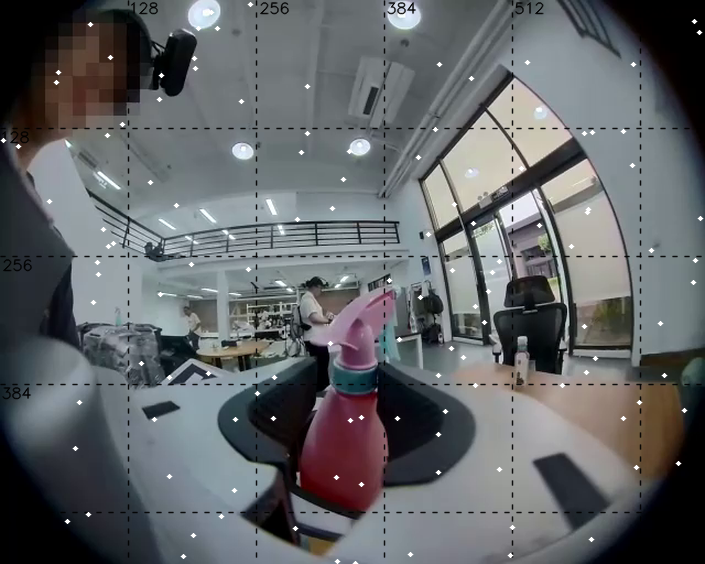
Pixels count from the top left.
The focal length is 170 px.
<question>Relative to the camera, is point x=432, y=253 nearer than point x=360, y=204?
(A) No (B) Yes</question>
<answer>(B)</answer>
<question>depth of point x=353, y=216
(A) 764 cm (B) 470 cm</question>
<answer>(B)</answer>
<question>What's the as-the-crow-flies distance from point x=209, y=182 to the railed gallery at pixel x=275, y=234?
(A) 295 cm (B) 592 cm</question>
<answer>(A)</answer>
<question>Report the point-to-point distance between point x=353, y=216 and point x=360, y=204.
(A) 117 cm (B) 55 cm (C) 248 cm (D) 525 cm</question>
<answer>(B)</answer>
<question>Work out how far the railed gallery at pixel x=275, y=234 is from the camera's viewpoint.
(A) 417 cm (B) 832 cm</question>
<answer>(A)</answer>
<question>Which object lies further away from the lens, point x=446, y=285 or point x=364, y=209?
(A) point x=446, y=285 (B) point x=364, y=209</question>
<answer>(B)</answer>
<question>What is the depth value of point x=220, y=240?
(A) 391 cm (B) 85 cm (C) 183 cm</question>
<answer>(A)</answer>
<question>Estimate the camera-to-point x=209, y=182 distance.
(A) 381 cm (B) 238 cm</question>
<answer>(A)</answer>
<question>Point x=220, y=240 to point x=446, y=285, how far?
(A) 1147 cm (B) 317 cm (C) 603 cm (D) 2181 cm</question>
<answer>(C)</answer>
